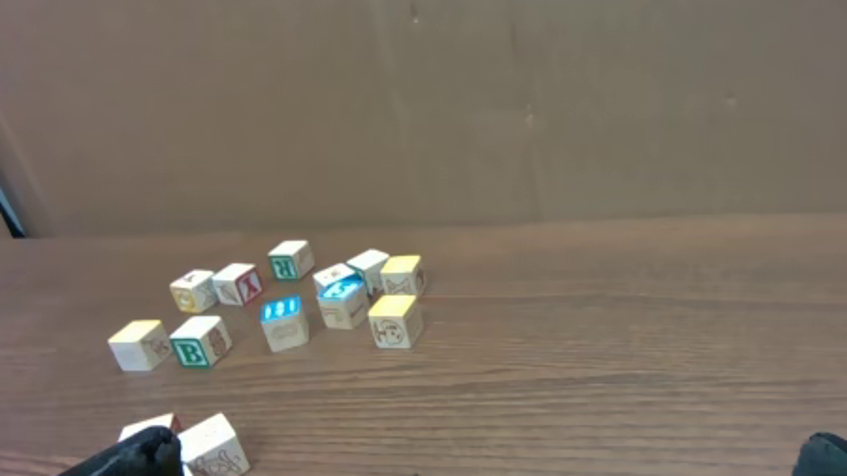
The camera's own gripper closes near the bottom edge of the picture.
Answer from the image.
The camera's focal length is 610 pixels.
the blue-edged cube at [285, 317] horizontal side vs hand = left
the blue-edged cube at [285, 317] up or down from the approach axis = down
